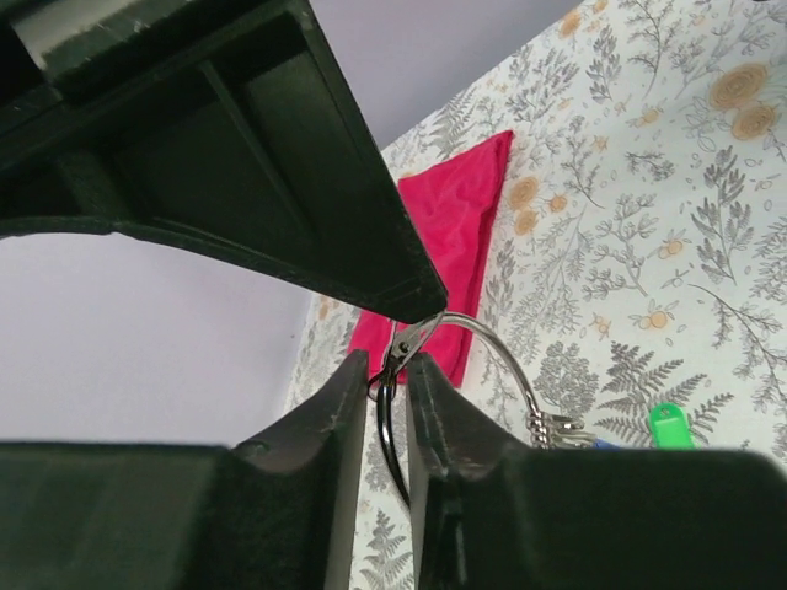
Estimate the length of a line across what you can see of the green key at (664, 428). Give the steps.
Physical span ≈ 2.1 cm
Edges: (653, 432), (686, 423)
Span in pixels = √((686 - 653)² + (432 - 423)²) = 34 px
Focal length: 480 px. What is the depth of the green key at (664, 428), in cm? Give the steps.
Depth = focal length × physical span / span in pixels = 480 × 2.1 / 34 = 29.6 cm
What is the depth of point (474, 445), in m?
0.08
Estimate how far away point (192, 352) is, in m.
0.74
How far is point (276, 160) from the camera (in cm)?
10.9
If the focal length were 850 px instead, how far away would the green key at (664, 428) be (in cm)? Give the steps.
Depth = focal length × physical span / span in pixels = 850 × 2.1 / 34 = 52.5 cm
